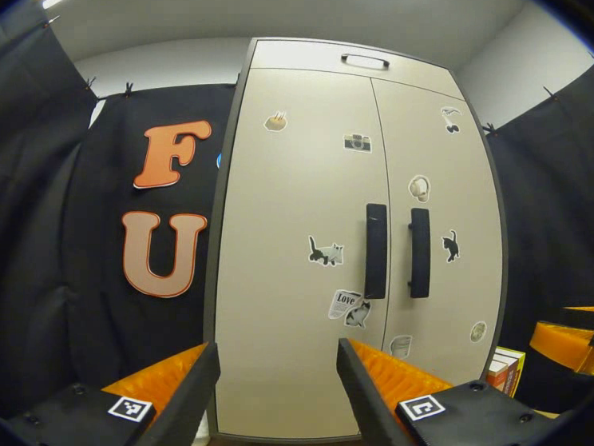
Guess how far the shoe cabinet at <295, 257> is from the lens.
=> Somewhere near 36 centimeters.
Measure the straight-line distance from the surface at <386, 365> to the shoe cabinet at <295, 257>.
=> They're about 26 centimeters apart.
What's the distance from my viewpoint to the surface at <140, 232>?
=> I'd say 78 centimeters.
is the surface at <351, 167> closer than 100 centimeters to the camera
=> Yes
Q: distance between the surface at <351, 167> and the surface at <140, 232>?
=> About 76 centimeters apart.
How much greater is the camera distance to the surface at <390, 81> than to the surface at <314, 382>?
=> 13 centimeters, approximately.
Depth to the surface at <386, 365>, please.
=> Roughly 11 centimeters.
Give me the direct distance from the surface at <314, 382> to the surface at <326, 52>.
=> Straight line: 74 centimeters.
